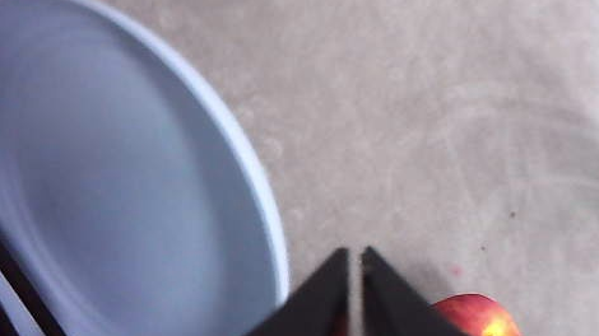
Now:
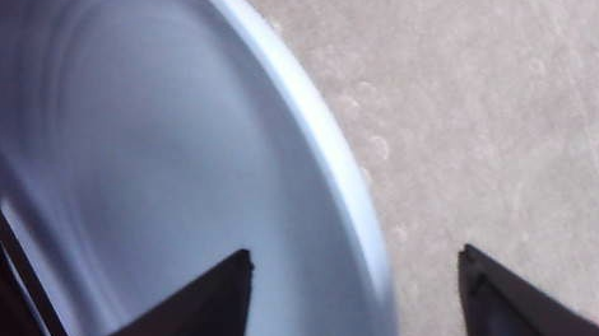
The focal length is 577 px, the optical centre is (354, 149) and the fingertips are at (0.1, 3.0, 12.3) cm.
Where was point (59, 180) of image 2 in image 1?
[15, 185]
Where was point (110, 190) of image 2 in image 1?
[61, 188]
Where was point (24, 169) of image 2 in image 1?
out of view
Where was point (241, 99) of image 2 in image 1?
[167, 109]
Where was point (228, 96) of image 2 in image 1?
[157, 107]
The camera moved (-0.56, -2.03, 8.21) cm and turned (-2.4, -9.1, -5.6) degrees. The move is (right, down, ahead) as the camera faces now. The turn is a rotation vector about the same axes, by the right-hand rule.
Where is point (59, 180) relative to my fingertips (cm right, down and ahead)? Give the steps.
Match in image 1: (15, 185)
Lens distortion: small
Without the rotation = (15, 185) rotated by (2.4, 9.1, 5.6) degrees = (128, 133)
Shift in x = 128 - 59 = 69 px
Pixels from centre = 128 - 354 = -226 px
Depth = (focal length * move right - pixels from centre * move ahead) / shift = (577 * (-0.56) - (-226) * 8.21) / 69 = (-323.12 - (-1855.46)) / 69 = 1532.34 / 69 = 22.2 cm
Right of the camera = (x - centre x) * depth / focal length = (59 - 354) * 22.2 / 577 = -11.4 cm
Down from the camera = (y - centre y) * depth / focal length = (180 - 149) * 22.2 / 577 = 1.2 cm
From the fingertips = (right, down, depth) - fingertips = (-11.4, 1.2, 22.2) - (0.1, 3.0, 12.3) = (-11.5, -1.8, 9.9) cm
Between the fingers? no
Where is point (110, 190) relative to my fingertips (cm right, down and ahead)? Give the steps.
Match in image 1: (61, 188)
Lens distortion: small
Without the rotation = (61, 188) rotated by (2.4, 9.1, 5.6) degrees = (168, 139)
Shift in x = 168 - 110 = 58 px
Pixels from centre = 168 - 354 = -186 px
Depth = (focal length * move right - pixels from centre * move ahead) / shift = (577 * (-0.56) - (-186) * 8.21) / 58 = (-323.12 - (-1527.06)) / 58 = 1203.94 / 58 = 20.8 cm
Right of the camera = (x - centre x) * depth / focal length = (110 - 354) * 20.8 / 577 = -8.8 cm
Down from the camera = (y - centre y) * depth / focal length = (190 - 149) * 20.8 / 577 = 1.5 cm
From the fingertips = (right, down, depth) - fingertips = (-8.8, 1.5, 20.8) - (0.1, 3.0, 12.3) = (-8.9, -1.5, 8.5) cm
Between the fingers? no
